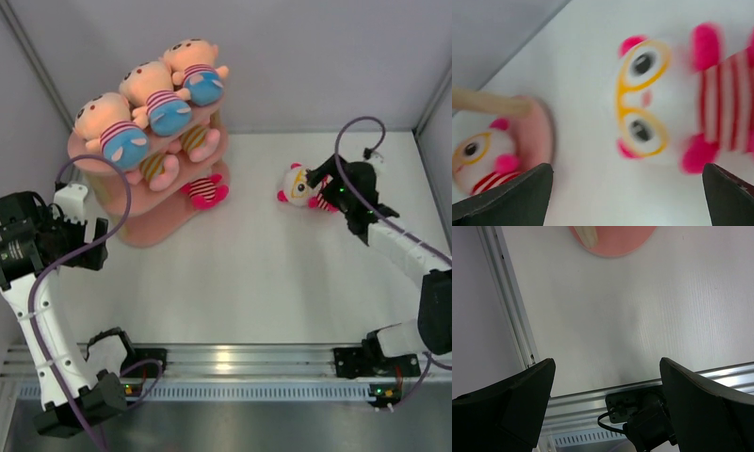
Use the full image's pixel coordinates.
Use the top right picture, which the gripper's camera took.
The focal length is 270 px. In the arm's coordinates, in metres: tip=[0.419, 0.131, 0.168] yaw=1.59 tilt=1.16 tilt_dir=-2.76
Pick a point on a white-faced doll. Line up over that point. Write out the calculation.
White-faced doll: pixel (722, 103)
Going straight down, the gripper lands at: (723, 171)
Error right in the picture ≈ 0.027 m
Error up in the picture ≈ 0.050 m
Picture right, in the arm's axes = (cos(yaw), sin(yaw)) = (cos(1.59), sin(1.59)) = (-0.019, 1.000)
Picture up, in the arm's axes = (-sin(yaw), cos(yaw)) = (-1.000, -0.019)
Move = error right × picture right + error up × picture up = 0.027 × (-0.019, 1.000) + 0.050 × (-1.000, -0.019) = (-0.051, 0.026) m
Goal = tip + move = (0.419, 0.131) + (-0.051, 0.026) = (0.368, 0.157) m
Distance to move = √((-0.051)² + 0.026²) = 0.057 m
Lined up already (within 0.02 m)? 0.057 ≥ 0.02, so no
